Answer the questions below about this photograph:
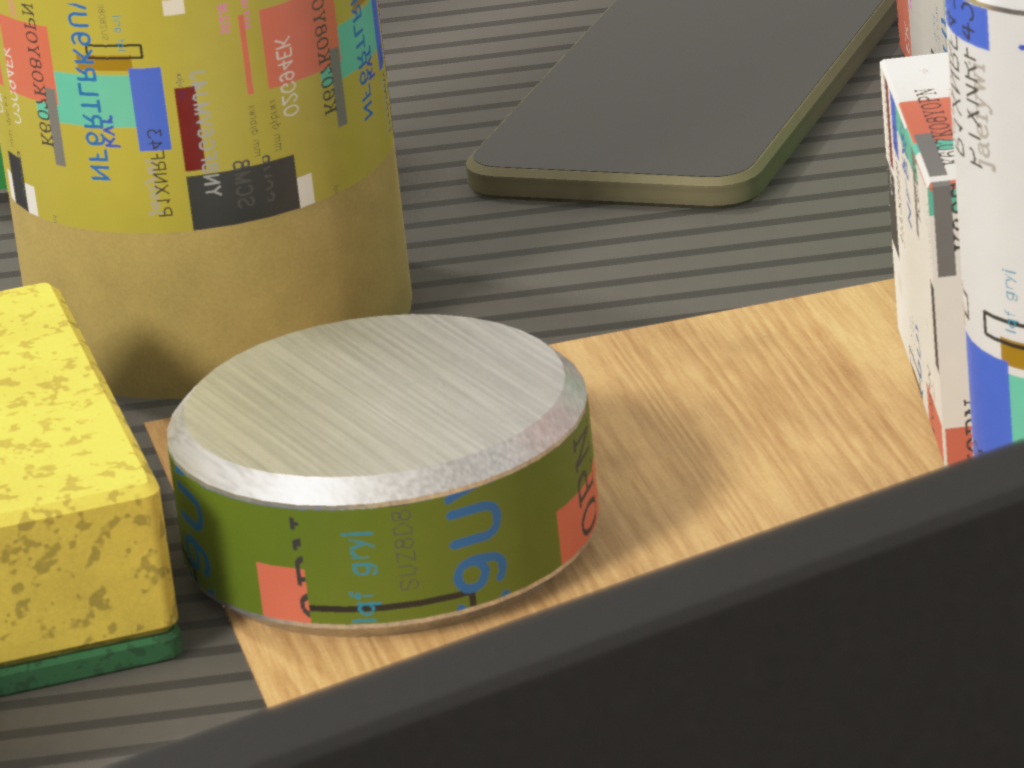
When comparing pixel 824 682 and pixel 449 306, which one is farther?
pixel 449 306

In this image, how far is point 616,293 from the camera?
104.0 cm

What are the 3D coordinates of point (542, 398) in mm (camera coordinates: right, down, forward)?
(6, 3, 907)

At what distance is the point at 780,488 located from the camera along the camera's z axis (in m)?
0.940

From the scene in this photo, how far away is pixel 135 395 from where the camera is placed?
1.014 m

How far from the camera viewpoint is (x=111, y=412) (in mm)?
914

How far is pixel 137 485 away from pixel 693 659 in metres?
0.428

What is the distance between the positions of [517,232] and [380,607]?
207 millimetres

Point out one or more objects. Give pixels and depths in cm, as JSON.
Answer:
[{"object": "can", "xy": [384, 475], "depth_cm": 88.3}]

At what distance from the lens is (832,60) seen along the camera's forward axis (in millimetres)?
1139

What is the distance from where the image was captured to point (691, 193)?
107.9cm

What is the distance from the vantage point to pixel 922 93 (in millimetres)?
958

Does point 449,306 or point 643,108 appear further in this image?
point 643,108

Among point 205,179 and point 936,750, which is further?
point 205,179

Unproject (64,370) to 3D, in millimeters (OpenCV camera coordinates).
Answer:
(-92, -3, 936)

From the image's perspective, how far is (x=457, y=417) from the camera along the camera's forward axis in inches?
35.55

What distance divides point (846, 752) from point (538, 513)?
41.0 cm

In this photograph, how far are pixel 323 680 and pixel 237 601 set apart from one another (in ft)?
0.100
